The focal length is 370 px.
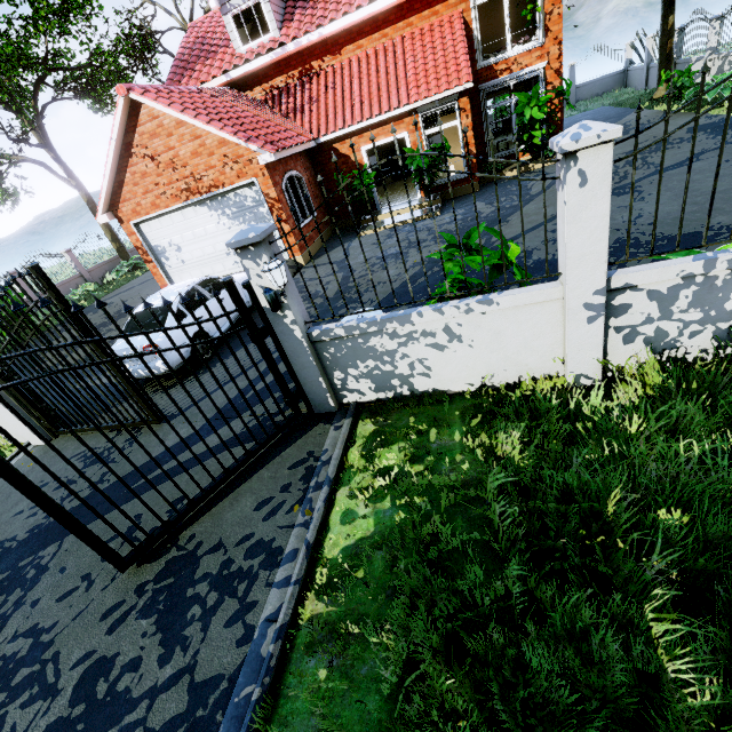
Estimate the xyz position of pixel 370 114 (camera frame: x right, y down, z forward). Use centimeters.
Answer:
(14, -858, 1252)

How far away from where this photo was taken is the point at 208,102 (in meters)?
11.8

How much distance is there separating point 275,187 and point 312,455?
371 inches

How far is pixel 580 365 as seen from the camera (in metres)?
4.09

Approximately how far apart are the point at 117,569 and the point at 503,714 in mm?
3816

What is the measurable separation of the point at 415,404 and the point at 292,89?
15.1 m

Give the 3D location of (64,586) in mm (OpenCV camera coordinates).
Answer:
(-3361, 2456, 4082)

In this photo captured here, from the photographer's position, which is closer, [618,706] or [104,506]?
[618,706]

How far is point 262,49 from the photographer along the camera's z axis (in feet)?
44.6

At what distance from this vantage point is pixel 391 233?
40.2 feet

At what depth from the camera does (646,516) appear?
293 cm

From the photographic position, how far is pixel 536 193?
1101cm

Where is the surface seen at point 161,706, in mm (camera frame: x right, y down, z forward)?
(-1580, 2633, 2832)

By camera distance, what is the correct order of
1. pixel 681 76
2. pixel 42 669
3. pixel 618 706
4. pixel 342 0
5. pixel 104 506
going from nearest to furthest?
pixel 618 706 < pixel 42 669 < pixel 104 506 < pixel 342 0 < pixel 681 76

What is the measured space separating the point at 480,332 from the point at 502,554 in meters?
2.29

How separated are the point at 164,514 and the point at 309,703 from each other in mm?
2932

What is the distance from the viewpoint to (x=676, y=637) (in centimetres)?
214

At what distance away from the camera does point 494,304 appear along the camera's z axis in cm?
397

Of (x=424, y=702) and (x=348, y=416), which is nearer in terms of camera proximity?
(x=424, y=702)

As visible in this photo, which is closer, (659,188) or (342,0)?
(659,188)

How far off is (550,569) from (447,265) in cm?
404

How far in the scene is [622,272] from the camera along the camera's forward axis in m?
3.58

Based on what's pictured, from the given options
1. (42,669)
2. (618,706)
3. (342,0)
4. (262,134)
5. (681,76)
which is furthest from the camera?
(681,76)
